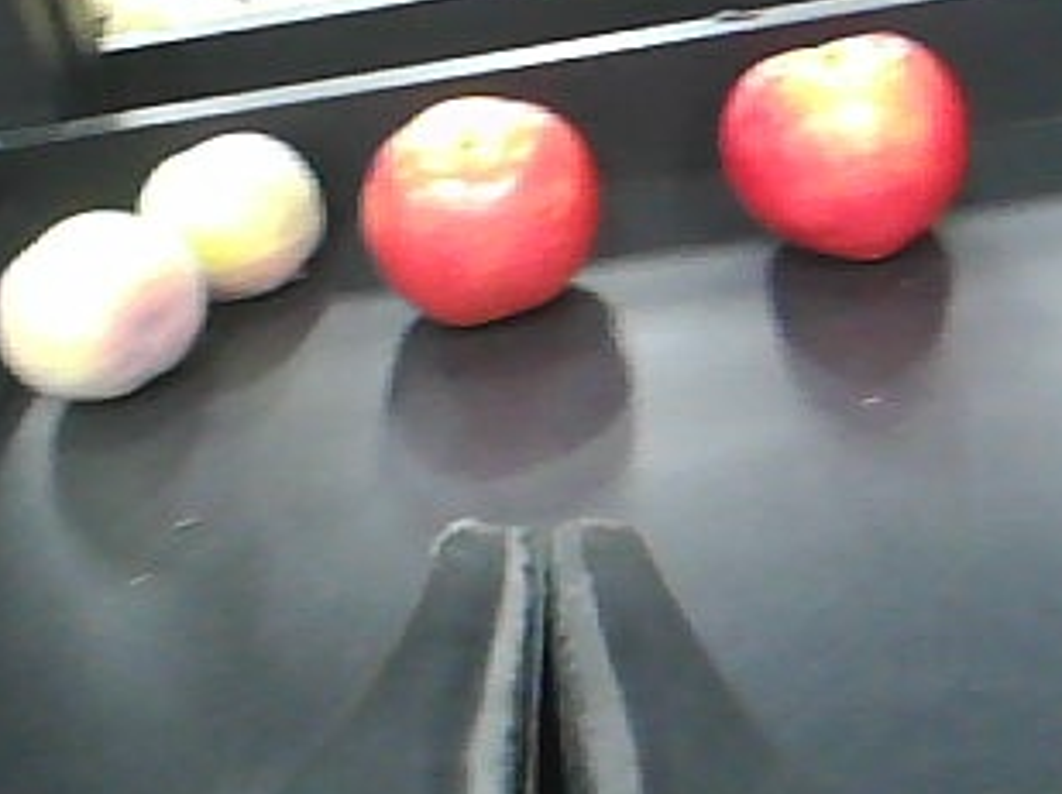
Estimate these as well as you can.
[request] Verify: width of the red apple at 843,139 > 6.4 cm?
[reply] Yes.
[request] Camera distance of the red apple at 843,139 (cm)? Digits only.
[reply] 67.4
